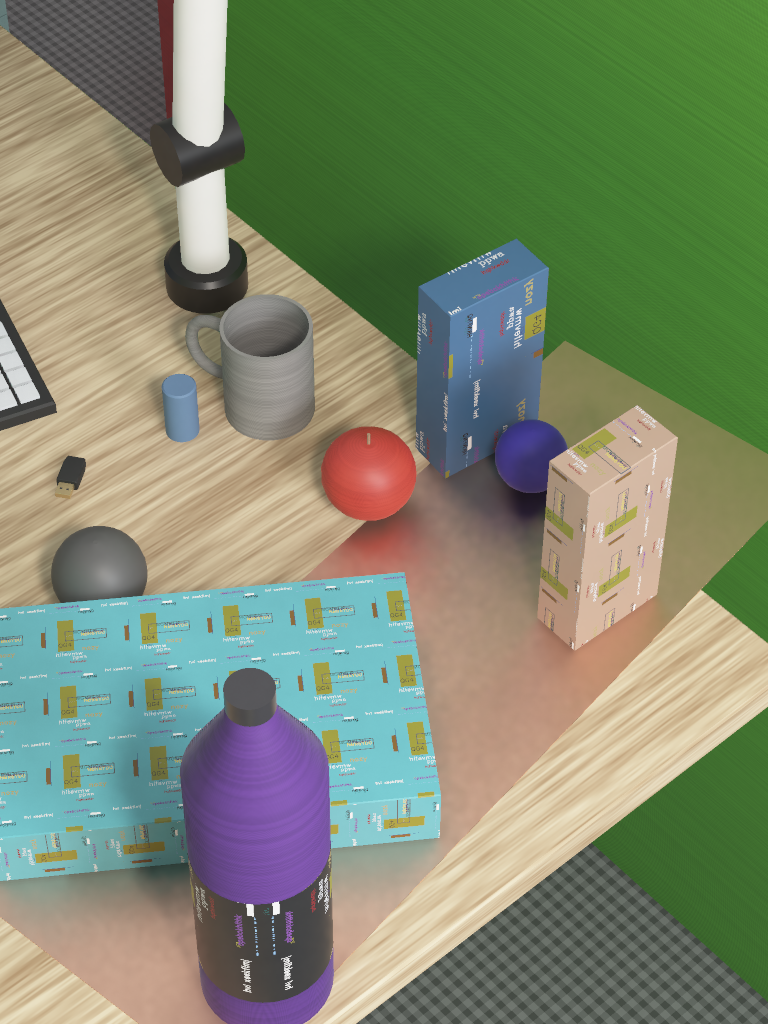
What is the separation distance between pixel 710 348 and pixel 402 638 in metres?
0.523

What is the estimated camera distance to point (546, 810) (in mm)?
1738

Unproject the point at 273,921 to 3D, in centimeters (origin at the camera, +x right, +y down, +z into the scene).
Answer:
(-6.7, 24.9, 152.1)

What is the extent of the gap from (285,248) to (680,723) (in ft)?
3.371

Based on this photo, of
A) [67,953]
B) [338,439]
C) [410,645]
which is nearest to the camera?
[67,953]

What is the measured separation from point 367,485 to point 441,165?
569mm

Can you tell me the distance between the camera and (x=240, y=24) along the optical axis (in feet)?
8.197

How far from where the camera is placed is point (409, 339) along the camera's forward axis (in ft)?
8.390

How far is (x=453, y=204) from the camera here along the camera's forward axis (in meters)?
2.361

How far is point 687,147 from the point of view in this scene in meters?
2.040

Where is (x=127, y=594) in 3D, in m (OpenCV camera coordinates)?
(-0.186, 0.060, 1.811)

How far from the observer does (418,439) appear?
1.951 metres

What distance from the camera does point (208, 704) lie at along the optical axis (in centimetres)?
173.3

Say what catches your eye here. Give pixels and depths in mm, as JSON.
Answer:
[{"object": "box", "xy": [479, 355], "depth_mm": 1863}]

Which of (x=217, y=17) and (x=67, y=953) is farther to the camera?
(x=217, y=17)

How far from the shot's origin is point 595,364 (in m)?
2.025

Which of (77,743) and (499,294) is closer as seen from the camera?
(77,743)

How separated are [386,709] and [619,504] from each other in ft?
0.707
